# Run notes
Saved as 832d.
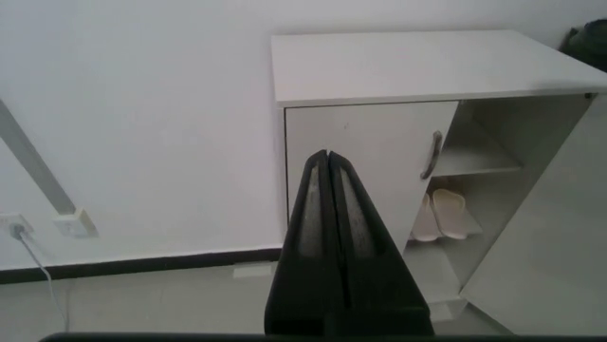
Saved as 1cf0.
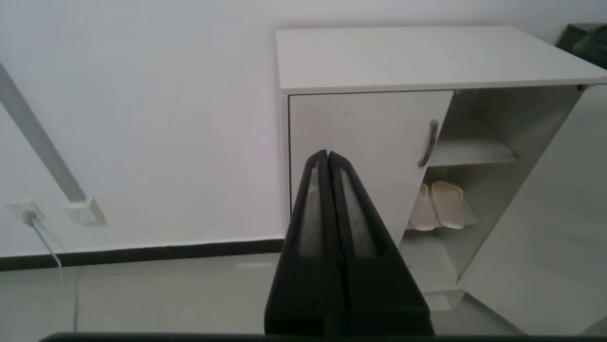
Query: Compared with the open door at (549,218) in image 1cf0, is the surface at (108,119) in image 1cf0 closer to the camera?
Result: No
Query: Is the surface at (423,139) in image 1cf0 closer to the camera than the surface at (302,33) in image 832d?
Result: Yes
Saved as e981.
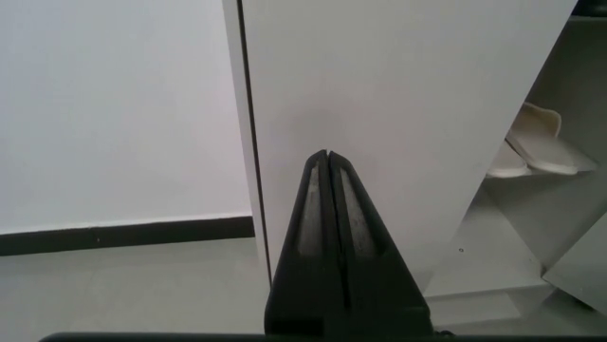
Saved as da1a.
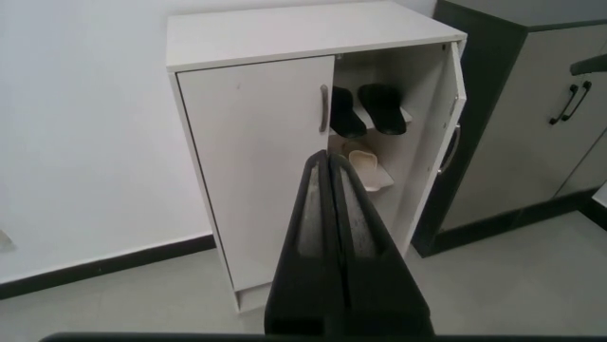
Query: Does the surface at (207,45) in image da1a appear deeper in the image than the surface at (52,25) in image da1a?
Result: No
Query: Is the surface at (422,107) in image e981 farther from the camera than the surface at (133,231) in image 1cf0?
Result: No
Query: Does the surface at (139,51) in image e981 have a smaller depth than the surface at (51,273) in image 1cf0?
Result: Yes
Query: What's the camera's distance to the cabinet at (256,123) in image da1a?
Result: Approximately 523 mm
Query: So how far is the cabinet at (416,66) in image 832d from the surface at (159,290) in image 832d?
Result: Approximately 1003 mm
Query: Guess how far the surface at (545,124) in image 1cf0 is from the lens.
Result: Approximately 585 mm
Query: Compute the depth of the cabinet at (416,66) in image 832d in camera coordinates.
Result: Approximately 483 mm
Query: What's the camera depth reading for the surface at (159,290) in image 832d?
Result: Approximately 1021 mm
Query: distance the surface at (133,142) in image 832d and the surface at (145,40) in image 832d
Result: Approximately 251 mm
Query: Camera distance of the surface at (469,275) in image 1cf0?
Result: Approximately 847 mm
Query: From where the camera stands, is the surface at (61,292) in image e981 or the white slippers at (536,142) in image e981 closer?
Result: The white slippers at (536,142) in image e981
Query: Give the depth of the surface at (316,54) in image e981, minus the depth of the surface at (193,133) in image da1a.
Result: -271 mm
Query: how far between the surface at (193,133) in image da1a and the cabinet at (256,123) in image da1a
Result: Approximately 101 mm
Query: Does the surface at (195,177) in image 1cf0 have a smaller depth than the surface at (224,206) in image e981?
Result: No
